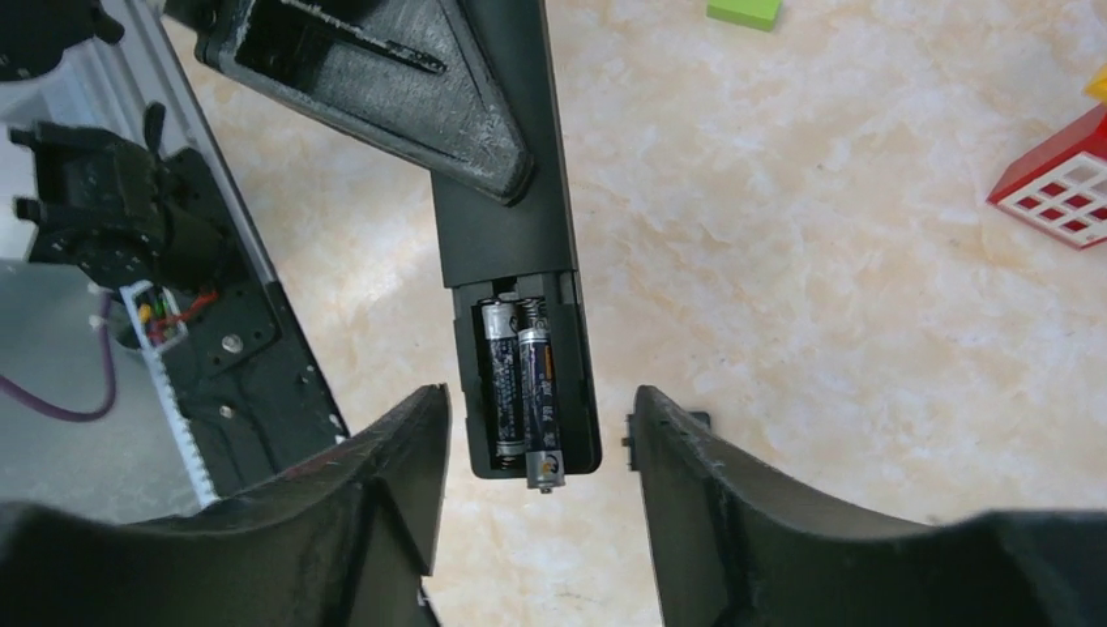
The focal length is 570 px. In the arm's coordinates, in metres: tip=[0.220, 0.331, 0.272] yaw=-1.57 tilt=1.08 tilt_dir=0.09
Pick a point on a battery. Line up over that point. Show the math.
Battery: at (535, 353)
Where the gripper would land: (539, 395)
Offset right in the picture ~ -0.001 m
Offset up in the picture ~ 0.011 m
Picture right, in the arm's axes = (cos(yaw), sin(yaw)) = (cos(-1.57), sin(-1.57)) = (0.001, -1.000)
Picture up, in the arm's axes = (-sin(yaw), cos(yaw)) = (1.000, 0.001)
Move = offset right * picture right + offset up * picture up = -0.001 * (0.001, -1.000) + 0.011 * (1.000, 0.001) = (0.011, 0.001) m
Target = tip + move = (0.220, 0.331) + (0.011, 0.001) = (0.231, 0.332) m
Distance to move = sqrt(0.011**2 + 0.001**2) = 0.011 m
Already lined up (within 0.02 m)? 0.011 < 0.02, so yes
